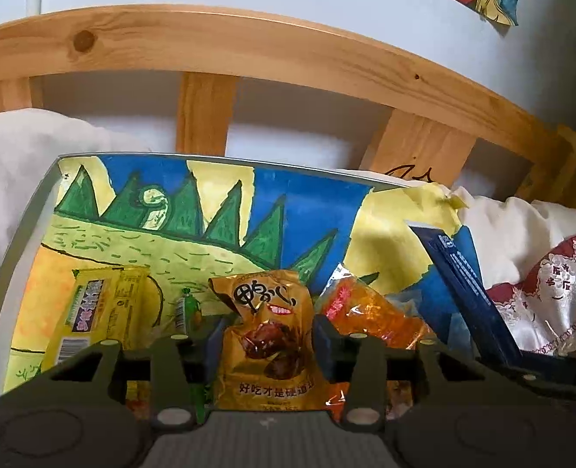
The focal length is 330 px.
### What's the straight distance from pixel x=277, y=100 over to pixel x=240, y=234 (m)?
0.126 metres.

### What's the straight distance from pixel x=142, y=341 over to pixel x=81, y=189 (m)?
0.144 metres.

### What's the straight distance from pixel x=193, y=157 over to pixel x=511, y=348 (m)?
0.255 metres.

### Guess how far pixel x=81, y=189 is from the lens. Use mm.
227 millimetres.

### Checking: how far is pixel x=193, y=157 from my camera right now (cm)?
24.1 centimetres.

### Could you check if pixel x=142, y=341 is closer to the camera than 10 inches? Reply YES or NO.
YES.

